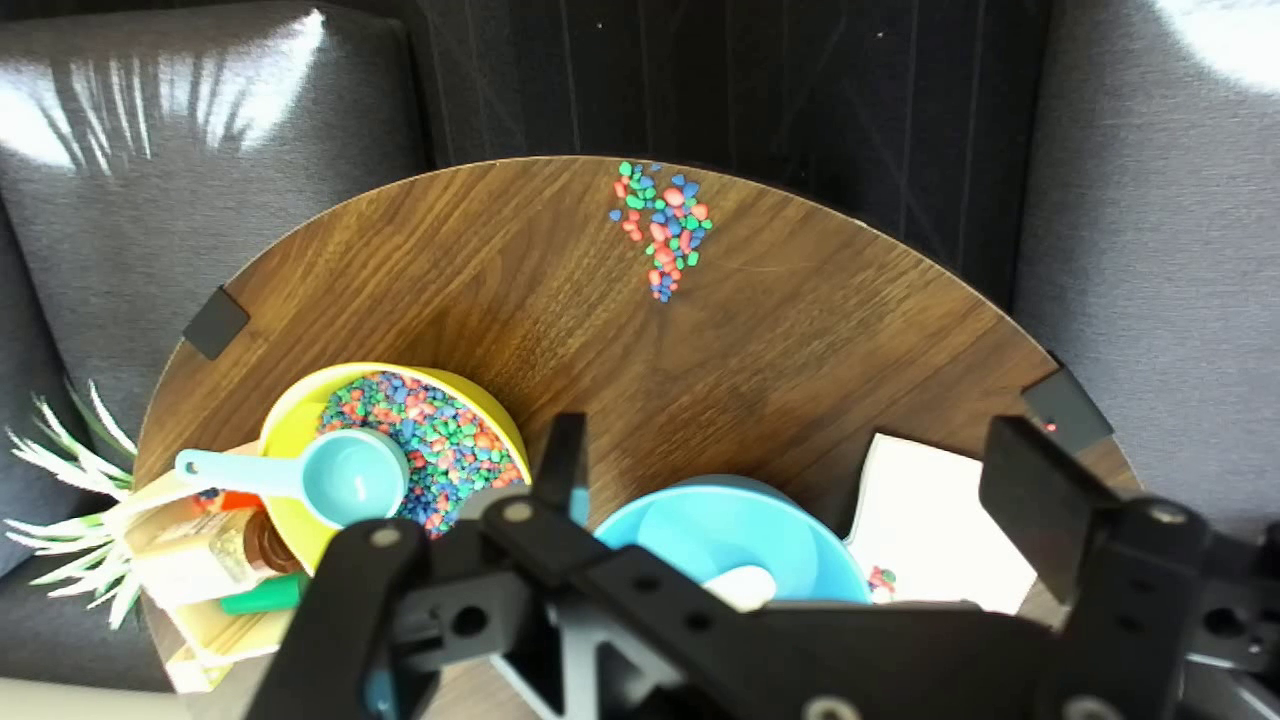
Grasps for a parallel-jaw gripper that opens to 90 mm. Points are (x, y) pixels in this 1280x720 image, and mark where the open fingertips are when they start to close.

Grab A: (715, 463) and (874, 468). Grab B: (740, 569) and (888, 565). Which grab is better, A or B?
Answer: B

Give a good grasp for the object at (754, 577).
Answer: [[727, 547], [834, 487]]

